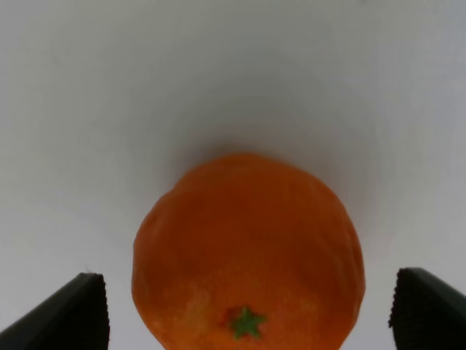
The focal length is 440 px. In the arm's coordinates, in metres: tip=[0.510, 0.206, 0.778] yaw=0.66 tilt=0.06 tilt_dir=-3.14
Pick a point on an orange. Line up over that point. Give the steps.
Orange: at (247, 248)
Spot straight below the gripper: (248, 286)
Offset right in the picture ≈ 0.000 m
Offset up in the picture ≈ 0.009 m
Picture right, in the arm's axes = (cos(yaw), sin(yaw)) = (cos(0.66), sin(0.66)) = (0.790, 0.613)
Picture up, in the arm's axes = (-sin(yaw), cos(yaw)) = (-0.613, 0.790)
Move = offset right · picture right + offset up · picture up = 0.000 · (0.790, 0.613) + 0.009 · (-0.613, 0.790) = (-0.006, 0.007) m
New position = tip + move = (0.510, 0.206) + (-0.006, 0.007) = (0.504, 0.213) m
Length of the move = √((-0.006)² + 0.007²) = 0.009 m
Lined up to begin with (within 0.02 m)? 0.009 < 0.02, so yes
